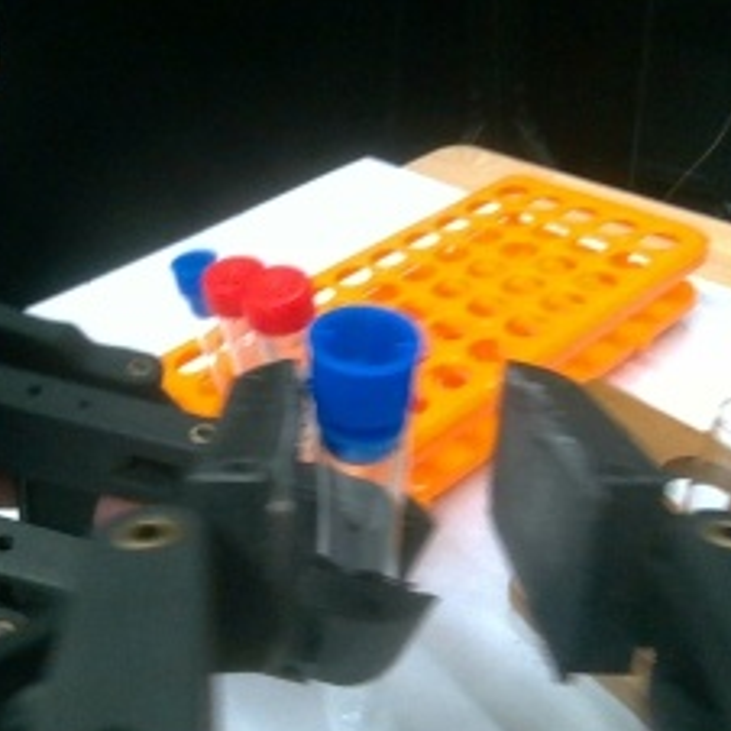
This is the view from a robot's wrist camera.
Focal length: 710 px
Report the longest visible dimension of the blue cap at (367, 338). Use centimeters. Reply in plain English.
At full length, the blue cap at (367, 338) measures close to 2.2cm.
The blue cap at (367, 338) — how wide is it in reality in centimeters? Reply in plain English.
Measured across, the blue cap at (367, 338) comes to 1.3cm.
The red cap at (279, 299) — how wide is it in reality in centimeters? Reply in plain English.
To fit around the red cap at (279, 299), the fingers should spread 1.8cm.
Which one is closer up, the orange rack at (538, 276) or the blue cap at (367, 338)? Reply in plain English.
Out of the orange rack at (538, 276) and the blue cap at (367, 338), closest to the camera is the blue cap.
Compute the depth of the red cap at (279, 299) in camera coordinates. Use centimeters. Reply in plain English.
The camera is separated from the red cap at (279, 299) by 19.4cm.
